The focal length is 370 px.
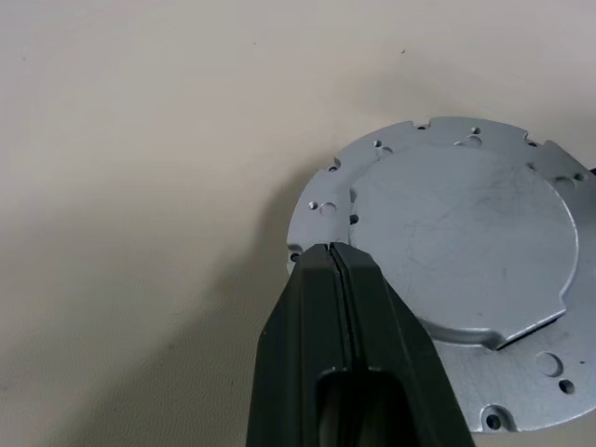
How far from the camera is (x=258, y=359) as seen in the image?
0.198ft

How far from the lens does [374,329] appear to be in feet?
0.200

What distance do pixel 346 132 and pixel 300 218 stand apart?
69 mm

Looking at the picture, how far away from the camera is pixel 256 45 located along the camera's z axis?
18.8cm

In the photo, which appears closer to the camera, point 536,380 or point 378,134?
point 536,380

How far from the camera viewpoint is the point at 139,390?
10.1 cm

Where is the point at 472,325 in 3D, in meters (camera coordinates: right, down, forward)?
(0.041, 0.024, 0.087)

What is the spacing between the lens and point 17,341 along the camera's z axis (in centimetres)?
10.3

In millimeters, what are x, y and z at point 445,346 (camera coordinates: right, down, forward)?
(35, 29, 87)

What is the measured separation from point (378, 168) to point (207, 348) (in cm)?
7.7

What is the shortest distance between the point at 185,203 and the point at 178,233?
0.013 metres

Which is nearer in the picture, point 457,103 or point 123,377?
point 123,377

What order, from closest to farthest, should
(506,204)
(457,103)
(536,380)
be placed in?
1. (536,380)
2. (506,204)
3. (457,103)

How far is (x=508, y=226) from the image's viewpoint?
0.336 feet

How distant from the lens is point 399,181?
11.4 cm

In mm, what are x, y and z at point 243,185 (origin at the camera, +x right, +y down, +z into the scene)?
(-21, -15, 141)

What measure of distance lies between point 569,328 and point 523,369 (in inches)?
0.65

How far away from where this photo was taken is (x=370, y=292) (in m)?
0.068

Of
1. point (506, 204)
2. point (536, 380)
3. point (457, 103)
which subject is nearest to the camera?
point (536, 380)

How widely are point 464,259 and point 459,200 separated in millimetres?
20

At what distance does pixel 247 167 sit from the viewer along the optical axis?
5.77 inches

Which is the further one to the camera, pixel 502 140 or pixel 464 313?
pixel 502 140
